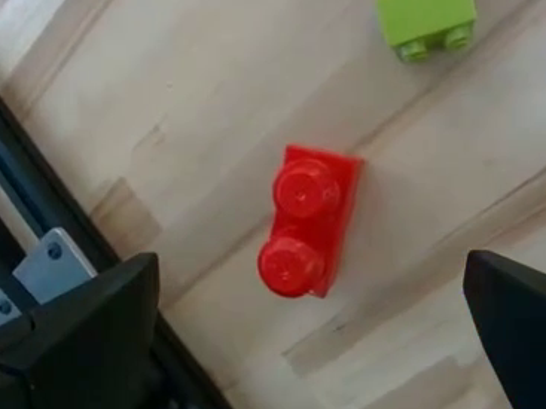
In this image, the green block at pixel column 429, row 15 sits on the gripper's right.
The distance from the fingertips to the red block at pixel column 310, row 217 is 3 in.
From the hand camera's perspective, the green block at pixel column 429, row 15 is offset from the gripper centerline by 2 in up.
